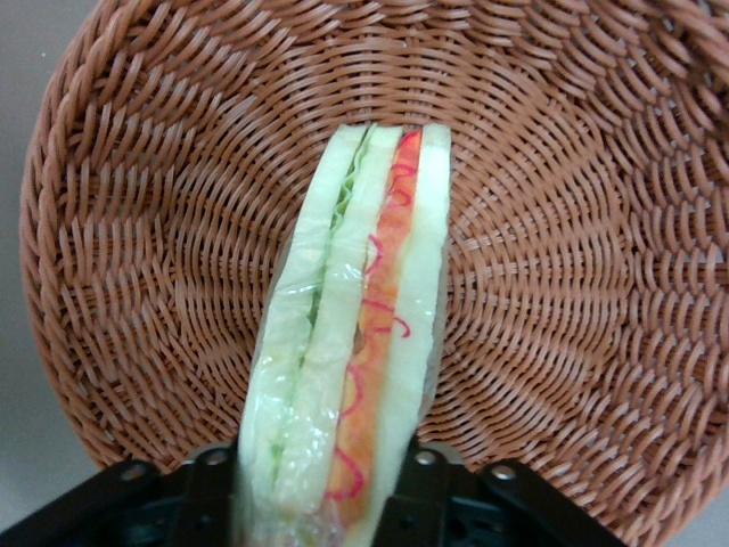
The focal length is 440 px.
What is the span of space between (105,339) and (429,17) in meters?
0.194

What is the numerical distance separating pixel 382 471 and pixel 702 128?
15.8 centimetres

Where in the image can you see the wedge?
[347, 342]

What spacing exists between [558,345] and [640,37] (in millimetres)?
126

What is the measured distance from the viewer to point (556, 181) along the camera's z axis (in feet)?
0.618

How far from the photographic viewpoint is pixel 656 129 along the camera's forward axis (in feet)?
0.542

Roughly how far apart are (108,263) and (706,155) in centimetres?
24.1

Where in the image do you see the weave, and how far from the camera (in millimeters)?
(547,262), 196 millimeters

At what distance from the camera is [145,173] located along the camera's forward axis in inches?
7.53

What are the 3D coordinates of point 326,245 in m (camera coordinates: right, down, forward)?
(-0.013, -0.011, 0.140)

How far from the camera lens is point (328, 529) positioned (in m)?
0.110

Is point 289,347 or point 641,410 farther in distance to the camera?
point 641,410

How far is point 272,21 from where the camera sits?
0.564 feet

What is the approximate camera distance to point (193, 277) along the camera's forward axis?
21.2cm

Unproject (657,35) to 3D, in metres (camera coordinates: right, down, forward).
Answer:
(0.097, -0.081, 0.147)

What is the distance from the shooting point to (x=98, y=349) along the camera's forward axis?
194 millimetres

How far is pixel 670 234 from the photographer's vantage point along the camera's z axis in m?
0.178

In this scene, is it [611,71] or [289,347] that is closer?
[289,347]

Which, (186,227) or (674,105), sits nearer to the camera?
(674,105)
